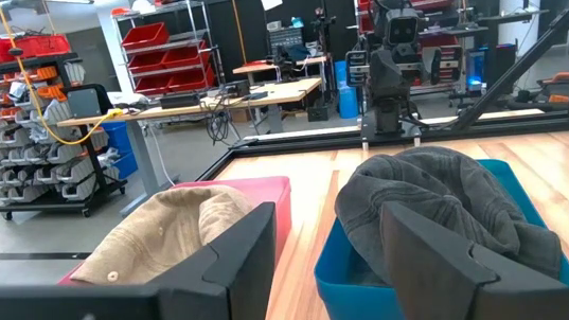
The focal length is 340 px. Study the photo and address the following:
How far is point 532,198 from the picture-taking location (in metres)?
0.458

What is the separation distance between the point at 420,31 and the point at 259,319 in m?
0.576

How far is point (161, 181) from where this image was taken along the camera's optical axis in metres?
3.104

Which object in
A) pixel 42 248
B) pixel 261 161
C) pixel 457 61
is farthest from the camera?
pixel 42 248

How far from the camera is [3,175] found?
2.976 m

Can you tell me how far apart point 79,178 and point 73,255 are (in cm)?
74.0

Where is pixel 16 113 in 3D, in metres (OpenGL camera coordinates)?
(-1.961, 0.338, -2.578)

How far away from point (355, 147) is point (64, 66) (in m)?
2.656

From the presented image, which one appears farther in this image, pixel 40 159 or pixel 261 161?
pixel 40 159

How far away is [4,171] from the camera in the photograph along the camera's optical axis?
2975mm

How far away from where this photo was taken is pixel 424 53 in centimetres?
54.2

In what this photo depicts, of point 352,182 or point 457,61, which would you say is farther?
point 457,61

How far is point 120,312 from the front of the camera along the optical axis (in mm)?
36

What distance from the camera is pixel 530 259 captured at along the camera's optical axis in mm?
258

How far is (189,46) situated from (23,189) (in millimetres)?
2292

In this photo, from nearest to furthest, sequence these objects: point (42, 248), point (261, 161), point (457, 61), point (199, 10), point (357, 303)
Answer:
point (357, 303), point (457, 61), point (261, 161), point (42, 248), point (199, 10)

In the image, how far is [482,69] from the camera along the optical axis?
3.460 metres

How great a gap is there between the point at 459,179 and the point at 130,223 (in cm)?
34.4

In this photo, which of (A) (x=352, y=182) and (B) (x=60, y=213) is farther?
(B) (x=60, y=213)

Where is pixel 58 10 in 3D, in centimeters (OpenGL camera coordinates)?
(-297.6, 198.2, -462.4)

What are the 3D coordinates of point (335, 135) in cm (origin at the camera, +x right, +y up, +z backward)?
(12.5, 6.1, -83.5)

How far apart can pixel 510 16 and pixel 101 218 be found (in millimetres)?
4146

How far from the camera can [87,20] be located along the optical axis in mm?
4679
